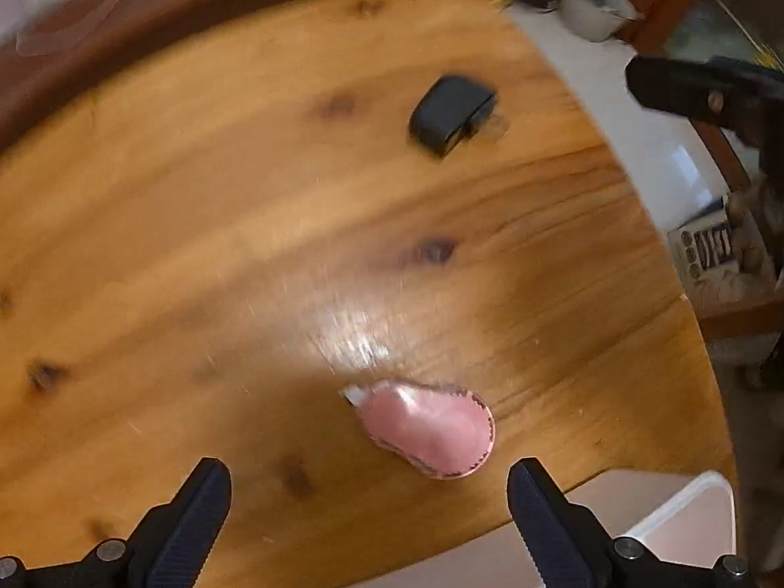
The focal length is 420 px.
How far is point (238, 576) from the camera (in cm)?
20.1
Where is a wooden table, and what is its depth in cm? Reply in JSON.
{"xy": [162, 253], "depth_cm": 21.3}
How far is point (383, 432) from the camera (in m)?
0.20
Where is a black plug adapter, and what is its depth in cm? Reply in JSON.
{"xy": [449, 113], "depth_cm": 20.3}
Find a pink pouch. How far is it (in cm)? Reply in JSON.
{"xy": [429, 433], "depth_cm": 19.6}
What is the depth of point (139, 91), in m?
0.22
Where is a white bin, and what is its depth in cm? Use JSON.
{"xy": [695, 510], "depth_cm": 15.1}
